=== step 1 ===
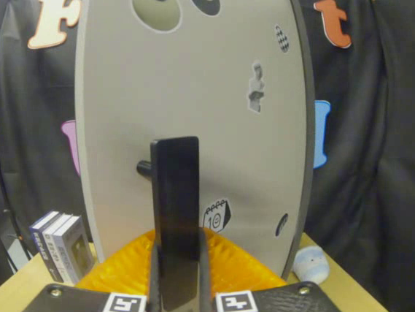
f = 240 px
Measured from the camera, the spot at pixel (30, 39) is 58.1 cm away.
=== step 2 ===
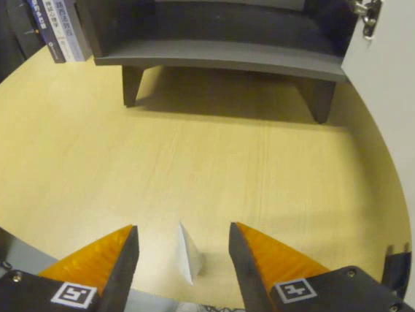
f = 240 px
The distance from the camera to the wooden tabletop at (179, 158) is 31.3 cm.
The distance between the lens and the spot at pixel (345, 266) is 21.9 cm.
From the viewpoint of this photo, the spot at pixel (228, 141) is 32.9 cm away.
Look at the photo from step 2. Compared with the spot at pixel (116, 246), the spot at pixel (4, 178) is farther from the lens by 16.8 cm.
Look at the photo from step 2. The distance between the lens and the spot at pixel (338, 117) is 35.8 cm.
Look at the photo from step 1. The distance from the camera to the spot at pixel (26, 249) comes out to 75.1 cm.
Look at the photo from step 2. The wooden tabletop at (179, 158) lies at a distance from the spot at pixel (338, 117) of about 27.5 cm.
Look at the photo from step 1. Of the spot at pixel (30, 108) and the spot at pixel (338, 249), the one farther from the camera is the spot at pixel (338, 249).
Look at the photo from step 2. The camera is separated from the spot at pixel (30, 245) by 22.8 cm.
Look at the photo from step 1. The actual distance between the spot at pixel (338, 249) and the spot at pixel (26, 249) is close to 161.0 cm.
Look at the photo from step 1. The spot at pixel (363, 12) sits 76.6 cm from the camera.
